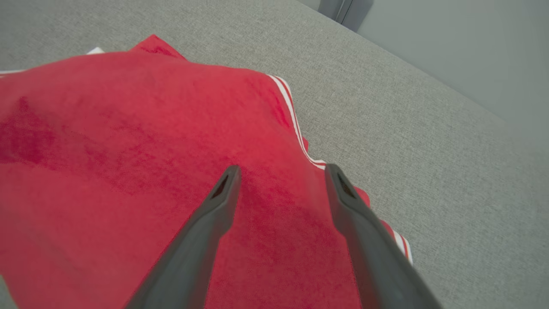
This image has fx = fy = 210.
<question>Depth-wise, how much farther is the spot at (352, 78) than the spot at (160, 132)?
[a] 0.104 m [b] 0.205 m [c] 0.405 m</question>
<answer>[a]</answer>
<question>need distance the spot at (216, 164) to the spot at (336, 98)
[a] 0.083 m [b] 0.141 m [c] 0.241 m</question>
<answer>[b]</answer>
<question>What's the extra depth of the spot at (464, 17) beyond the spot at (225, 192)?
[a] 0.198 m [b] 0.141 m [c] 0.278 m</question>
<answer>[c]</answer>
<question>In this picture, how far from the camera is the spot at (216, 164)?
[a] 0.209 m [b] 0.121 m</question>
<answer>[b]</answer>
